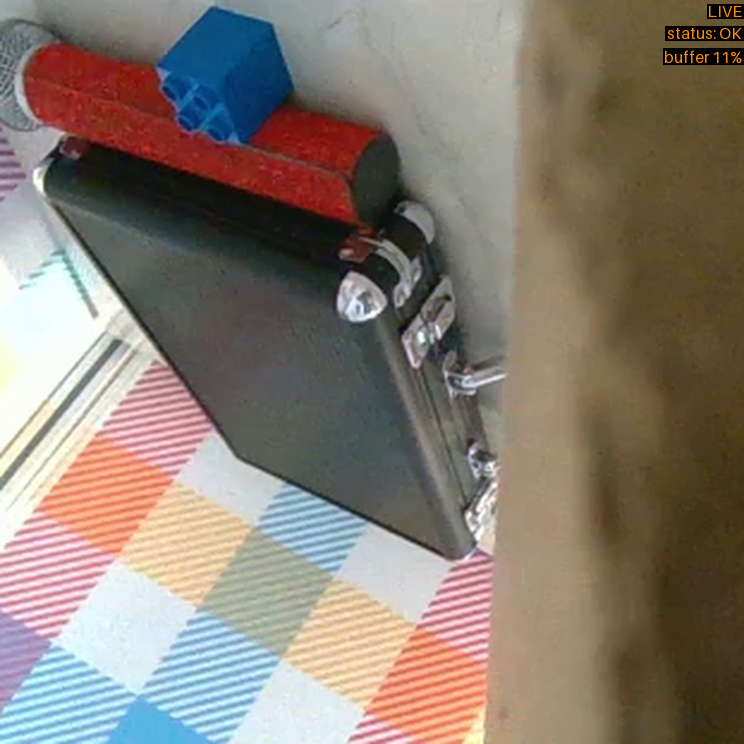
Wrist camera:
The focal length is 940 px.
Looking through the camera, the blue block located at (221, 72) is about 36.3 cm away.
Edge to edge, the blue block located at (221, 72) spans 5.3 cm.
